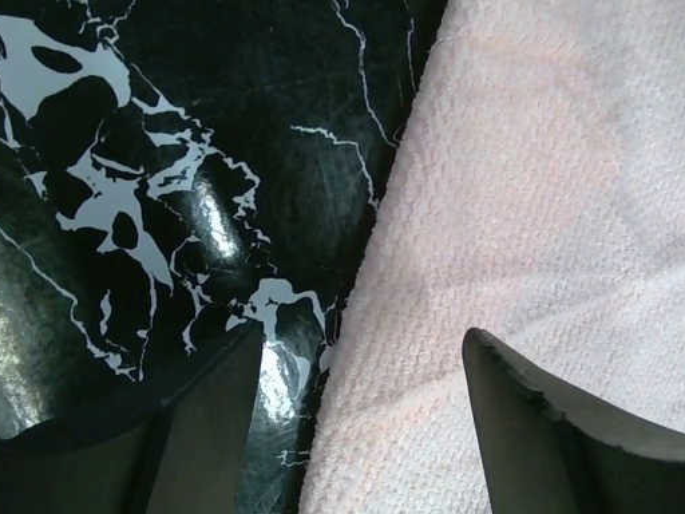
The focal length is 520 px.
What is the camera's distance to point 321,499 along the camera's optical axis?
0.590ft

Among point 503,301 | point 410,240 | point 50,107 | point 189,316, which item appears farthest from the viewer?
point 503,301

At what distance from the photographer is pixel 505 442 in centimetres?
10.7

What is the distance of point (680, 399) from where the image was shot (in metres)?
0.261

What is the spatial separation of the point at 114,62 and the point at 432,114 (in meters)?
0.092

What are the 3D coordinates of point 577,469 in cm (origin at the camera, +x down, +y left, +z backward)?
(3.0, -3.3, -7.0)

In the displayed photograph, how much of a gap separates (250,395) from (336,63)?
96 millimetres

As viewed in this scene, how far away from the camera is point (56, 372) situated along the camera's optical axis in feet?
0.465

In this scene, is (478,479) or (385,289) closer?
(385,289)

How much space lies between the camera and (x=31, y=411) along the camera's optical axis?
14.1 centimetres

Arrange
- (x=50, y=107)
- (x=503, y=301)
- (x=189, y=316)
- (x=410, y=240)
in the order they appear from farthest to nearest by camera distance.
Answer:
(x=503, y=301)
(x=410, y=240)
(x=189, y=316)
(x=50, y=107)

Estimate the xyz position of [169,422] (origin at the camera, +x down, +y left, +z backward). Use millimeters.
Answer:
(26, 27, -83)

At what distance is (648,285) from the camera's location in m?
0.229

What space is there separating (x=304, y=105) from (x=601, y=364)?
176 mm

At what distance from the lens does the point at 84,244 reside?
13.7 cm

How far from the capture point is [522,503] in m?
0.095

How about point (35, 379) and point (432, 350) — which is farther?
point (432, 350)

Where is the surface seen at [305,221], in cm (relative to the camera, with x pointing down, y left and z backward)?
(-1.1, 1.1, -15.9)

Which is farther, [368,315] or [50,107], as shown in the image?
[368,315]

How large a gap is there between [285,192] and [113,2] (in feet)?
0.205

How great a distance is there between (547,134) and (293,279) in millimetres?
105

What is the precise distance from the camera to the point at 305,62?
148mm

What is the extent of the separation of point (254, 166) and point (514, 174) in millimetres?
93
